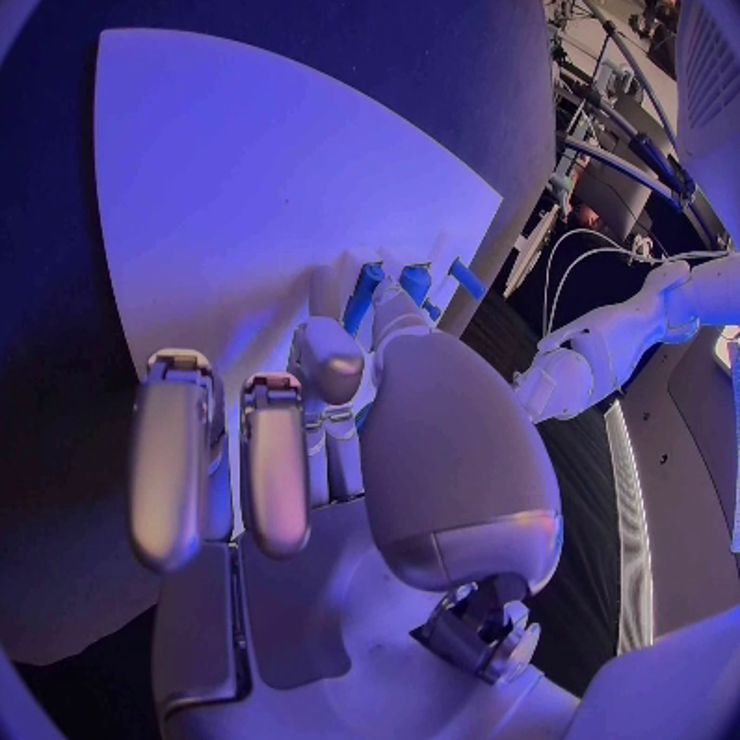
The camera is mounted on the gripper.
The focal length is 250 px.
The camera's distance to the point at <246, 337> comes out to 11 centimeters.
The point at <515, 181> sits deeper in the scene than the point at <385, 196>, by 17 centimeters.
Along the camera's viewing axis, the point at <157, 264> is 6 centimeters out.
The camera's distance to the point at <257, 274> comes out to 10 centimeters.
